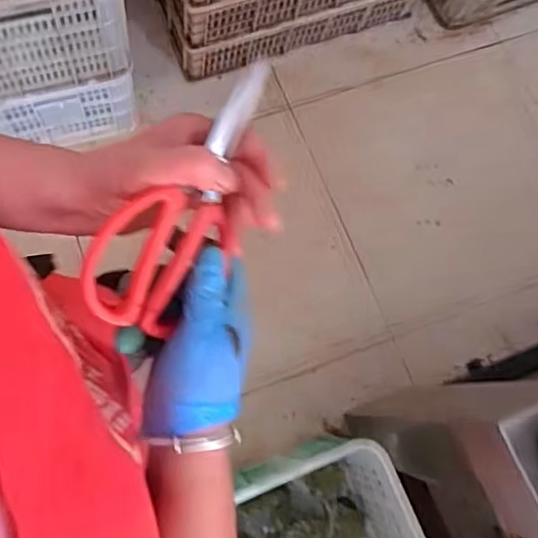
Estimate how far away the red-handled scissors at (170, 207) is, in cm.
34.1
